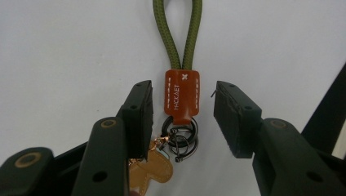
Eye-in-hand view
Question: Is the spot at pixel (156, 117) at less than 6 cm from the camera? (yes/no)
Answer: no

Question: Estimate the true distance between the spot at pixel (244, 85) and the tan leather charm at (153, 172).
Answer: 9.9 cm

Question: How far does the camera sit from the tan leather charm at (153, 172)?
Answer: 13.6 cm

Question: the camera and the spot at pixel (112, 100) less than 25 cm apart? (yes/no)
Answer: yes

Question: what depth is the spot at pixel (313, 117) at
Answer: 15.6 cm

Question: Measure how far the spot at pixel (156, 117) and the spot at pixel (96, 79) are from each other.
Answer: 5.1 cm

